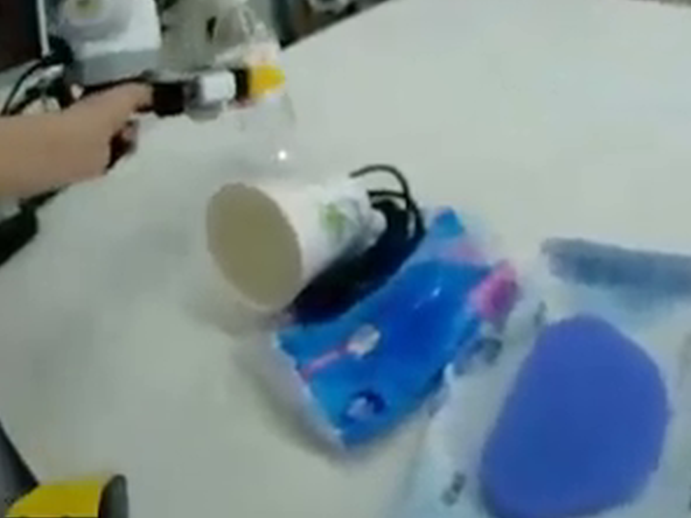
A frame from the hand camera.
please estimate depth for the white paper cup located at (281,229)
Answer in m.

Around 0.242 m.

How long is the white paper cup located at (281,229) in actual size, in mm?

It comes to about 91 mm.

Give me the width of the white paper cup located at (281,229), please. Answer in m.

About 0.057 m.

